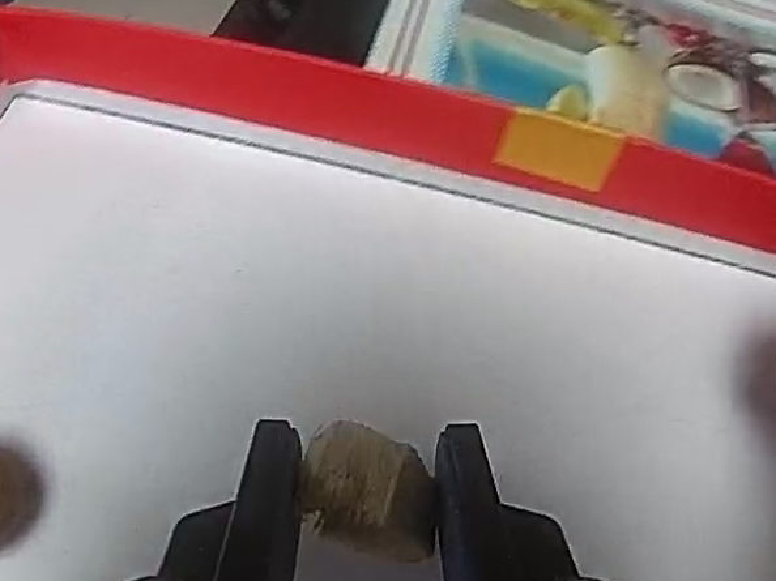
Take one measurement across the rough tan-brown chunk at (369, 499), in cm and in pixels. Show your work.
Physical span: about 1.6 cm
Endpoints: (351, 546), (393, 440)
Span in pixels = sqrt((393 - 351)^2 + (546 - 440)^2) = 114 px
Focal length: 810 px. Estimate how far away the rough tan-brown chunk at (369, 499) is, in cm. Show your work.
Distance from the camera = focal length * physical span / span in pixels = 810 * 1.6 / 114 = 11.4 cm
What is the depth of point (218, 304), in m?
0.162
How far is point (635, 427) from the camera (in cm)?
15.5
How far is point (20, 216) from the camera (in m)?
0.169
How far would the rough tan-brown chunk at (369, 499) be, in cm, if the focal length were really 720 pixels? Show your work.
Distance from the camera = focal length * physical span / span in pixels = 720 * 1.6 / 114 = 10.1 cm
